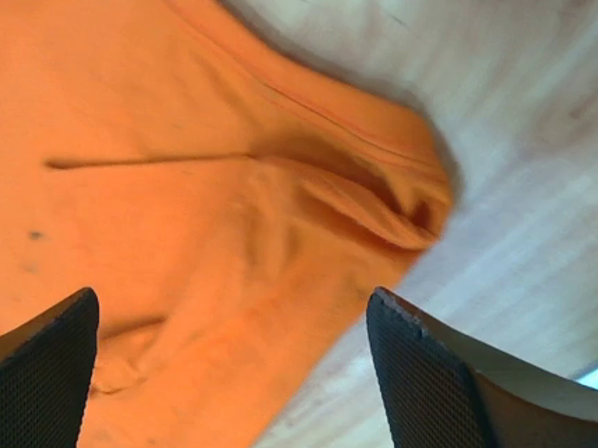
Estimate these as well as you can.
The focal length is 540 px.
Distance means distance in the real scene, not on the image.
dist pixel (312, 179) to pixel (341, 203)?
1.5 centimeters
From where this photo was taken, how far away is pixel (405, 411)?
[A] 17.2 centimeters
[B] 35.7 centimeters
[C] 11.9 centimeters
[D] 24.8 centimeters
C
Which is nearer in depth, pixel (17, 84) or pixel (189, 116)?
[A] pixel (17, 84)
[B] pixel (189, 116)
B
